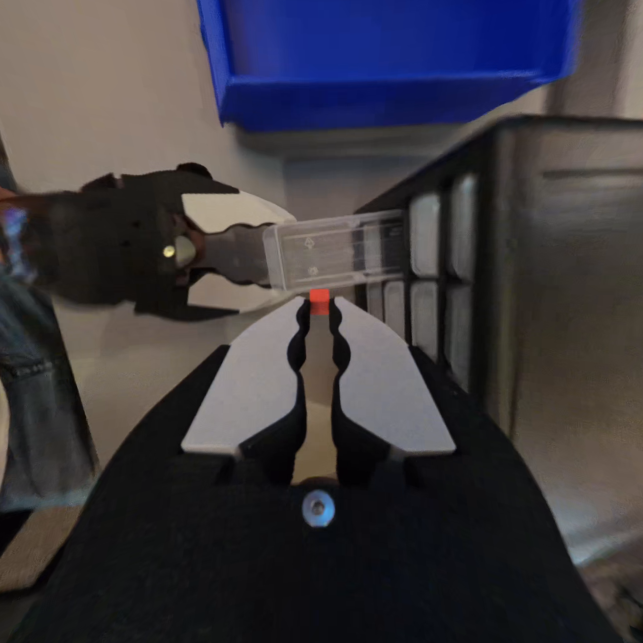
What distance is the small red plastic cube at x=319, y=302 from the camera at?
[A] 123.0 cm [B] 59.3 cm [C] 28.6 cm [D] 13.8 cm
D

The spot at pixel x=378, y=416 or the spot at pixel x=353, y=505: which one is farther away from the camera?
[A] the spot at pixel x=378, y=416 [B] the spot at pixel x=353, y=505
A

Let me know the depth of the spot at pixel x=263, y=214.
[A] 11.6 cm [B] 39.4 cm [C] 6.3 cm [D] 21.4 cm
D

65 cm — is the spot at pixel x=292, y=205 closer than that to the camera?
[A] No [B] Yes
B

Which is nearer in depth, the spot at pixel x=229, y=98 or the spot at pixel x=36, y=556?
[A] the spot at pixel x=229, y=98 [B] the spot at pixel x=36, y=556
A

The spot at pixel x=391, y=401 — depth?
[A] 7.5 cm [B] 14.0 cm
A

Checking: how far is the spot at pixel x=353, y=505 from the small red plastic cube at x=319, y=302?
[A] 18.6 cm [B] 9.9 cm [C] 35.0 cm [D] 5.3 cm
B

